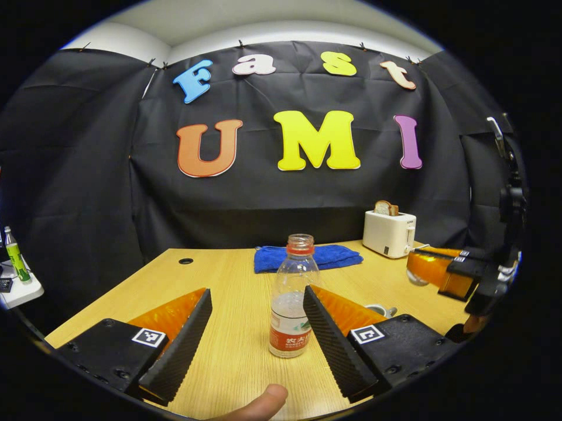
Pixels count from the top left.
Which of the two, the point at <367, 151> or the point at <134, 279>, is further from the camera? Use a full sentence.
Checking the point at <367, 151> against the point at <134, 279>, the farther from the camera turns out to be the point at <367, 151>.

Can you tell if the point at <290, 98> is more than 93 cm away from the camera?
No

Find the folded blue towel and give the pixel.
<336, 256>

